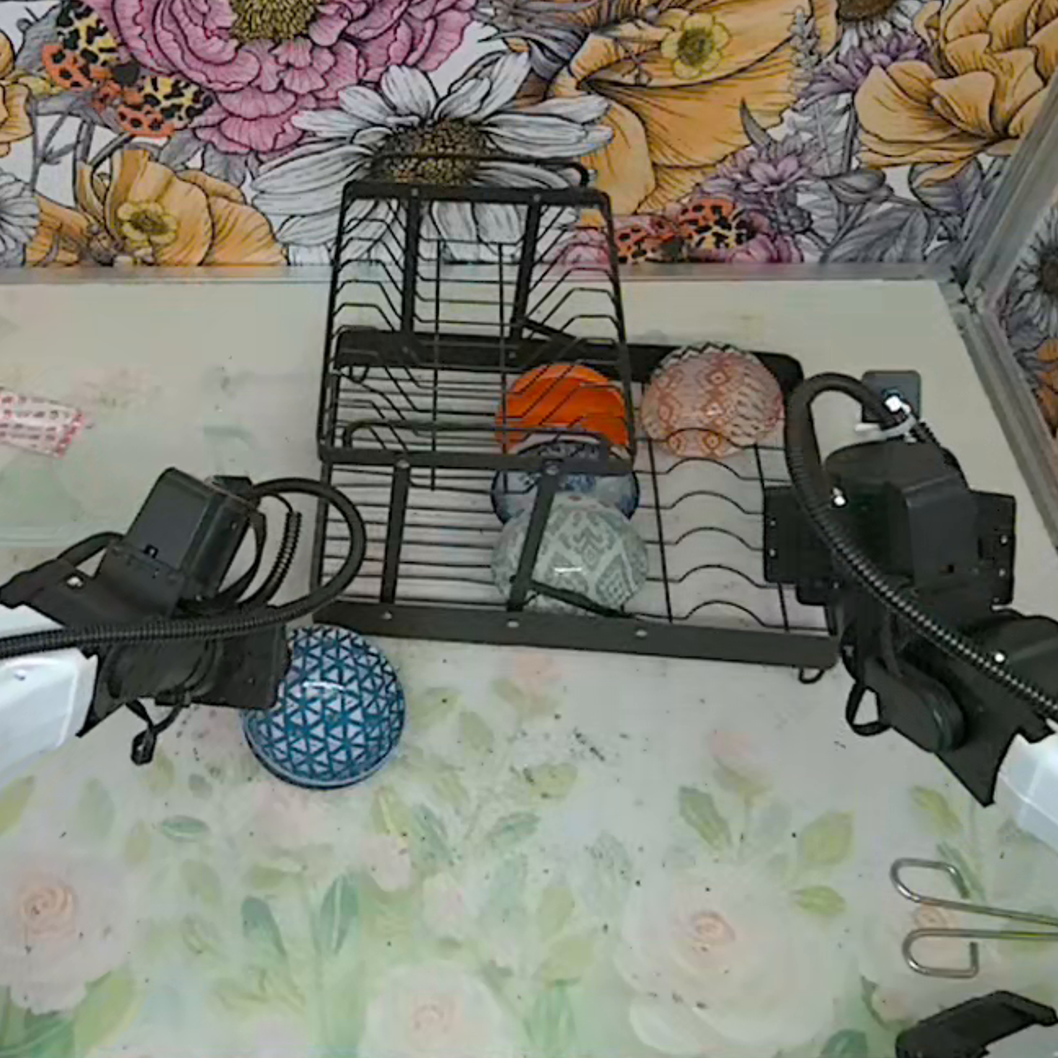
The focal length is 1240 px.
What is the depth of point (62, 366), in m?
1.170
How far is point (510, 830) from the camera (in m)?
0.889
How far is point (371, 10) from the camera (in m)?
1.057
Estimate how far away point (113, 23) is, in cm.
106.1
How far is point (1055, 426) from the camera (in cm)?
117.3
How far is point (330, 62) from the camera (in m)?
1.096
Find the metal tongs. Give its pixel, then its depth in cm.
(897, 866), 86.8 cm
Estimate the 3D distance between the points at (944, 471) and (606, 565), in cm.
40.1
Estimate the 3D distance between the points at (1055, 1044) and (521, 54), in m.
0.801
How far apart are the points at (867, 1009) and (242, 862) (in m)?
0.424
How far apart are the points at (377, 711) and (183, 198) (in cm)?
55.1
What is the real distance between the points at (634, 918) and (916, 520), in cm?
40.0
